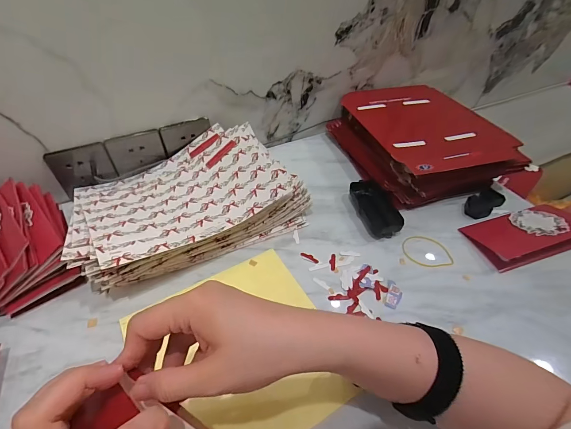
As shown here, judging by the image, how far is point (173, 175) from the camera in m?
0.509

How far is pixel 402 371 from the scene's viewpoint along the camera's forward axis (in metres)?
0.223

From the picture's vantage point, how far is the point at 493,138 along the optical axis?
51.6cm

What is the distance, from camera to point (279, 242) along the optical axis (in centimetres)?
46.7

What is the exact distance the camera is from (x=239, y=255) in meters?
0.453

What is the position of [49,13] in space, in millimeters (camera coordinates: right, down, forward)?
(-290, -247, 385)

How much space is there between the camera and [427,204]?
0.524 meters

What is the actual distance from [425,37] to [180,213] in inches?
23.61

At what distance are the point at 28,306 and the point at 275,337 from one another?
1.196 ft

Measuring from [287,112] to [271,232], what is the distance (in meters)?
0.268

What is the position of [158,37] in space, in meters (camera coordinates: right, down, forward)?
(-0.180, -0.250, 0.444)

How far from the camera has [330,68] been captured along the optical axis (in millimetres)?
591

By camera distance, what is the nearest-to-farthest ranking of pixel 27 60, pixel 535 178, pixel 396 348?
pixel 396 348
pixel 27 60
pixel 535 178

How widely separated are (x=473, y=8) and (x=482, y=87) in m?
0.231

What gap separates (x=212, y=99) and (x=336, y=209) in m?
0.280

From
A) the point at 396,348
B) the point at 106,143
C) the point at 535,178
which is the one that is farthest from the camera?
the point at 535,178

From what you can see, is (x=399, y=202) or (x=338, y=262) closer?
(x=338, y=262)

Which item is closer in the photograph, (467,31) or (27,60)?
(27,60)

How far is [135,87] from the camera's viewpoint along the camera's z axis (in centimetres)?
47.2

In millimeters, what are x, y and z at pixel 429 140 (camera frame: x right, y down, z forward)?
(238, -123, 517)

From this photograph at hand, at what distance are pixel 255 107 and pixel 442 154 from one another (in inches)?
13.01

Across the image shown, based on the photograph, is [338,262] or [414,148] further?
[414,148]

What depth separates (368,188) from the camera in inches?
21.47
